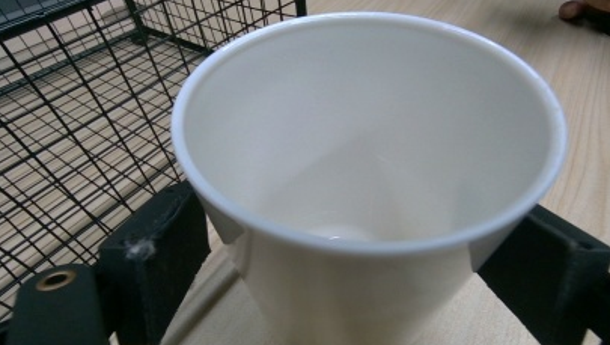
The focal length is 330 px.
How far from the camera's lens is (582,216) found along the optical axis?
0.522 ft

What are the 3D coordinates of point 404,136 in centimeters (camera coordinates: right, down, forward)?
(2.9, -1.0, 9.4)

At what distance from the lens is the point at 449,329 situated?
0.418ft

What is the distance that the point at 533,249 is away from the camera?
6.8cm

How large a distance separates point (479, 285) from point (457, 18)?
0.897 ft

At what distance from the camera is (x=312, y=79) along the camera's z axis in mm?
90

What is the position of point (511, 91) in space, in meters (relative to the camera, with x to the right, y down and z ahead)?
(0.041, -0.016, 0.065)

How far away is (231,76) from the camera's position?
0.076m

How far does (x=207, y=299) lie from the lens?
140 mm

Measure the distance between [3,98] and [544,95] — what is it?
1.124 ft

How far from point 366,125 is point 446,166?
1.00 inches

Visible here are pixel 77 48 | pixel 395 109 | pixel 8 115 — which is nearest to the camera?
pixel 395 109

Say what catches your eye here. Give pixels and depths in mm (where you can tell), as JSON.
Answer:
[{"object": "basket", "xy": [61, 107]}, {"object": "cup", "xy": [369, 145], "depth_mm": 102}]

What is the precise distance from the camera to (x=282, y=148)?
99 mm

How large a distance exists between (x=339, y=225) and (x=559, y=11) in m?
0.320

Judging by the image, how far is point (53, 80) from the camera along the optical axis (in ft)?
0.882

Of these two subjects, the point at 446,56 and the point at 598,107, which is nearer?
the point at 446,56
